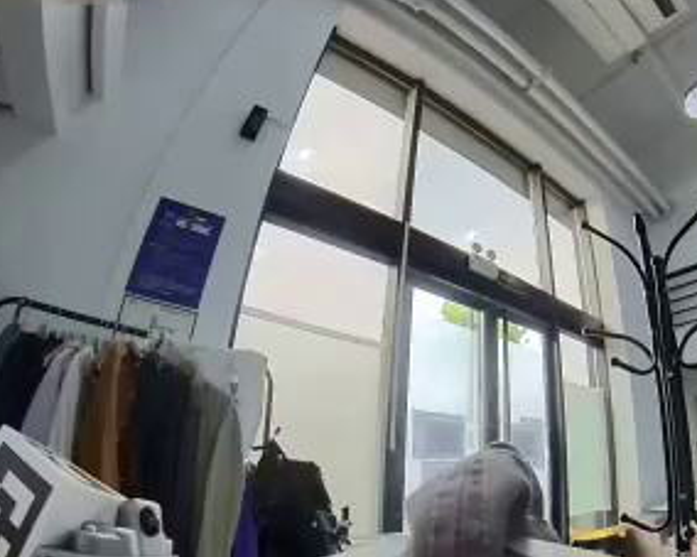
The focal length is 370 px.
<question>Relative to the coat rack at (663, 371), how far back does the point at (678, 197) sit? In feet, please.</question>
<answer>Around 10.8 feet.</answer>
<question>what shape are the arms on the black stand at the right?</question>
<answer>They're curved like hooks, with small rounded knobs at the ends.</answer>
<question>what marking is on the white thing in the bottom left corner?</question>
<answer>Blocky black-and-white square pattern, like a fiducial tag</answer>
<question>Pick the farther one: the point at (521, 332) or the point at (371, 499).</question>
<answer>The point at (521, 332).</answer>
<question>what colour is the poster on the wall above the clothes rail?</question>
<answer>It's dark blue.</answer>
